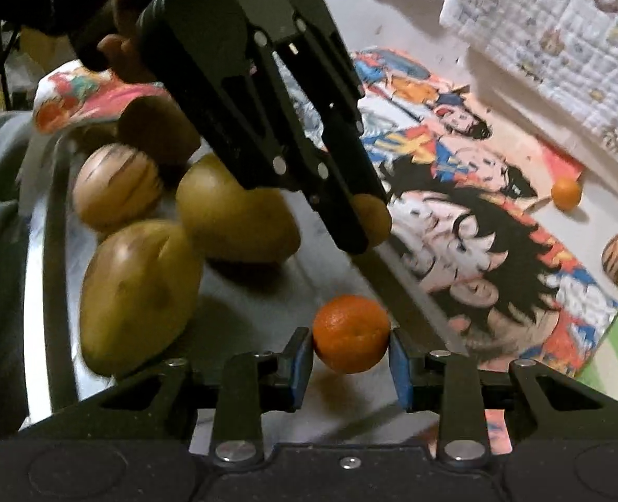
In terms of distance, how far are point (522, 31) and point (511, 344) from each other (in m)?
0.362

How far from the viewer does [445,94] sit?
1.573ft

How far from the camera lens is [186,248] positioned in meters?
0.162

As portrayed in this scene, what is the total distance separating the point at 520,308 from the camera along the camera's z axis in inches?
9.17

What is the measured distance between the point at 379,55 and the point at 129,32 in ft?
1.513

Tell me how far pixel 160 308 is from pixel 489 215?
10.31 inches

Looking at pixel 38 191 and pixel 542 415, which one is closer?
pixel 542 415

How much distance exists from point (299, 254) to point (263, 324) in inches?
2.16

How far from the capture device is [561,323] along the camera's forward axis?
227 millimetres

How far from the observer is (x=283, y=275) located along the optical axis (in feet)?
0.729

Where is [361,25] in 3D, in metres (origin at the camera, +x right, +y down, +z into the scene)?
(0.086, -0.408, 0.620)

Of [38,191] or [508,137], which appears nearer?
[38,191]

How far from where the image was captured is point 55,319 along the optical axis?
0.159 meters

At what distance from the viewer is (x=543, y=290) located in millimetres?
249

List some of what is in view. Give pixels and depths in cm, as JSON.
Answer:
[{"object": "steel tray", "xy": [41, 219], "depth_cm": 19.3}]

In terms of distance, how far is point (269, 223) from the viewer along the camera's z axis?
0.644 ft

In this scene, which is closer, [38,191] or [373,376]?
[373,376]

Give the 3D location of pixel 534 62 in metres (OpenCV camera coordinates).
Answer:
(0.252, -0.218, 0.355)
